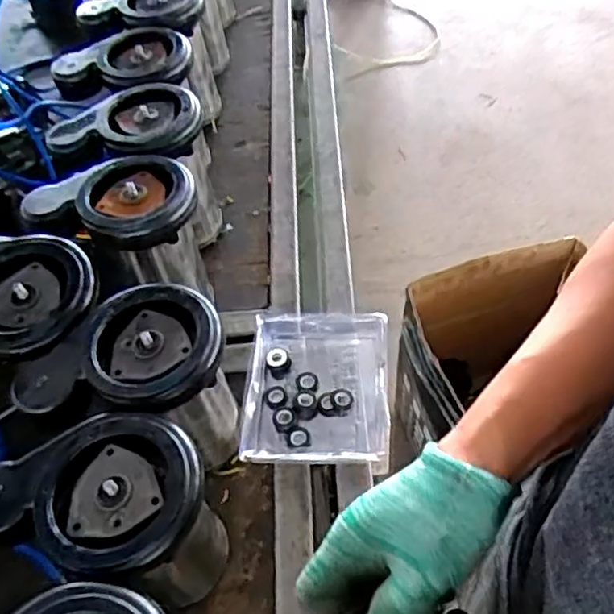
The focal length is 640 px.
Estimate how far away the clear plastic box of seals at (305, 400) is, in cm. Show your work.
Edge pixels: (314, 313), (314, 464)
Actual span ≈ 16.1 cm
Apparent span = 464 - 313 = 151 px
Distance from the camera = focal length · actual span / apparent span = 640 · 16.1 / 151 = 68.2 cm
